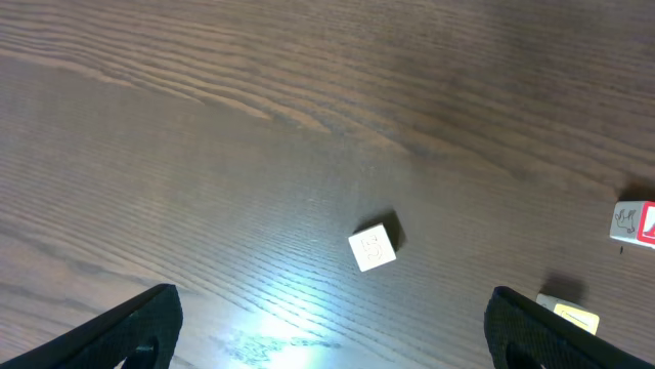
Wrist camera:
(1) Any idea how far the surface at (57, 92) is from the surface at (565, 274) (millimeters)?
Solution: The estimated distance from the surface at (565, 274) to the surface at (57, 92) is 541 mm.
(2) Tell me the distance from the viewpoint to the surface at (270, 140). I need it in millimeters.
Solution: The surface at (270, 140) appears at a camera distance of 325 mm.
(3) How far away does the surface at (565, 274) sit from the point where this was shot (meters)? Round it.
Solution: The distance between the lens and the surface at (565, 274) is 0.27 m.
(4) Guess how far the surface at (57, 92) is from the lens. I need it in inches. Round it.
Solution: From where the picture was taken, the surface at (57, 92) is about 15 in away.
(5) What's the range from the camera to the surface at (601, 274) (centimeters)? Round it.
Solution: Seen from the camera, the surface at (601, 274) lies at a depth of 27 cm.
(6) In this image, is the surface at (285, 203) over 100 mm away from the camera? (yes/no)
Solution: Yes.
